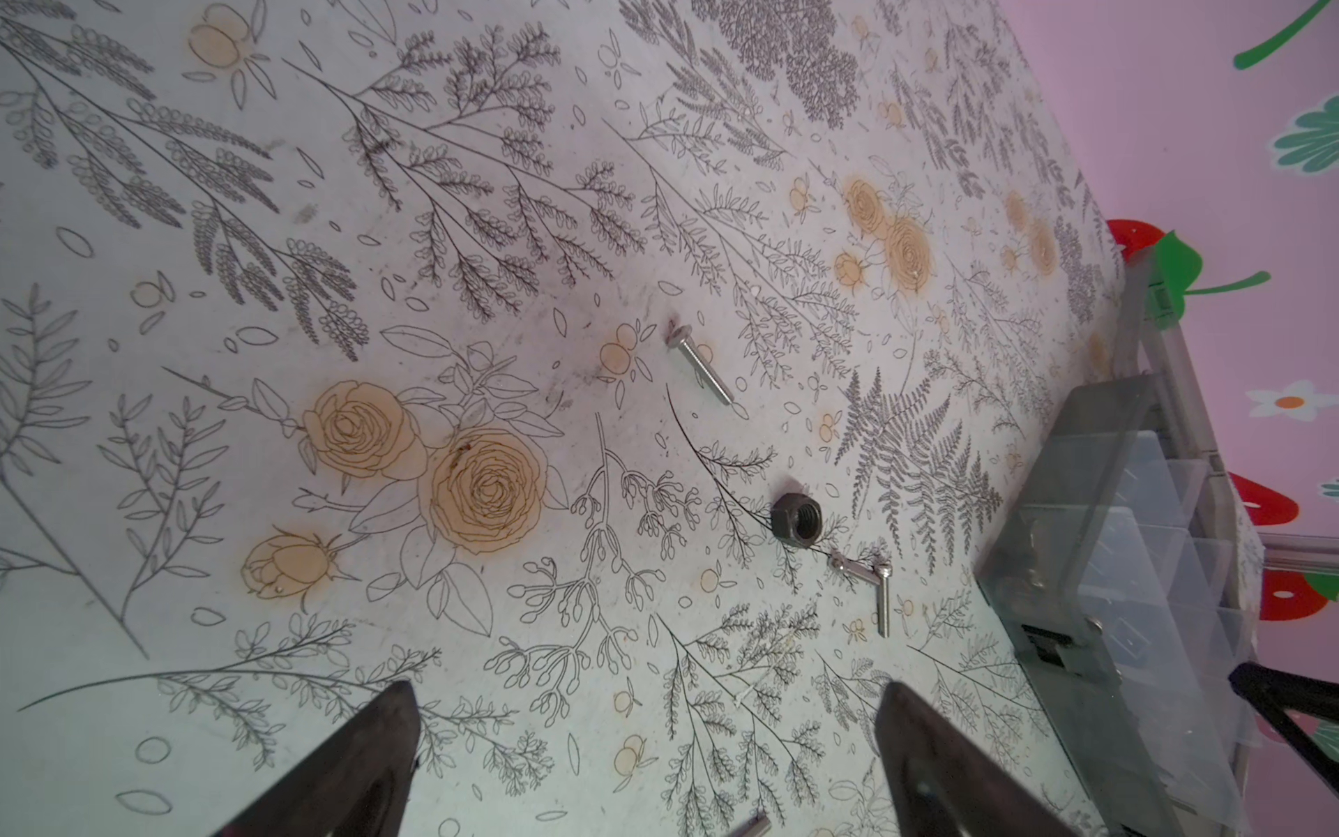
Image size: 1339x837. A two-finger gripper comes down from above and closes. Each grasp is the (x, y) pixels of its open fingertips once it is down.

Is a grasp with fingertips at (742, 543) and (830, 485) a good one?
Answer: Yes

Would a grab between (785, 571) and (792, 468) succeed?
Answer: Yes

